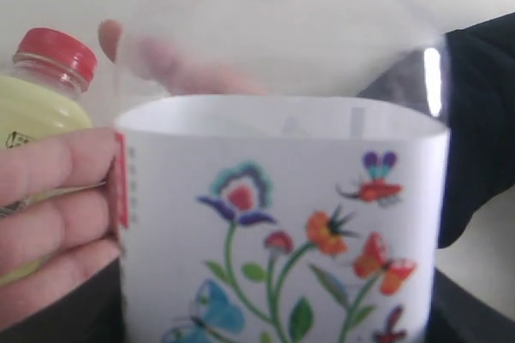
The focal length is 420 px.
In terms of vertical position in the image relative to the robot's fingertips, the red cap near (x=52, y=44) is further up.
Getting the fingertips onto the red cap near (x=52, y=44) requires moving 12.3 centimetres to the left, 4.4 centimetres up and 13.9 centimetres forward.
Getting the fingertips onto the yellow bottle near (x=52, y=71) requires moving 12.1 centimetres to the left, 3.1 centimetres up and 13.1 centimetres forward.
